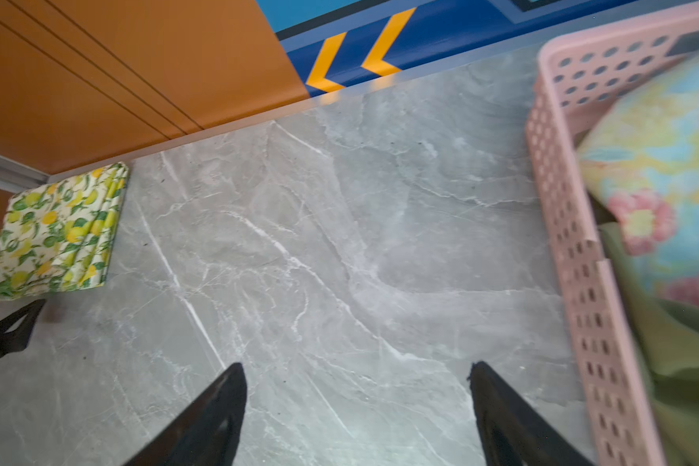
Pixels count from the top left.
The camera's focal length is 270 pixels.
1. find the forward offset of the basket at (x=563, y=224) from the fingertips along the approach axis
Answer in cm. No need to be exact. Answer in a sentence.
Ignoring sideways offset, the basket at (x=563, y=224) is ahead of the fingertips along the gripper's pointing direction by 12cm.
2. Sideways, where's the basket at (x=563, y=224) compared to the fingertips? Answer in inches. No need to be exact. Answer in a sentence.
The TCP must translate sideways to align with the basket at (x=563, y=224), by 6in to the right.
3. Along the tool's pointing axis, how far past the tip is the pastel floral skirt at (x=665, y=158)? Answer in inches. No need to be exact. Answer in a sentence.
Along the tool axis, the pastel floral skirt at (x=665, y=158) sits beyond the tool tip by 5in.
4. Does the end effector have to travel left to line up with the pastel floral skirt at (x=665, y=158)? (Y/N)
N
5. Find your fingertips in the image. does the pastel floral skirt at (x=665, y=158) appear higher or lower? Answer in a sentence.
The pastel floral skirt at (x=665, y=158) is higher in the image.
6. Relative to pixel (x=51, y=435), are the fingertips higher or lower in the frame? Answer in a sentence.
The fingertips are higher in the frame.
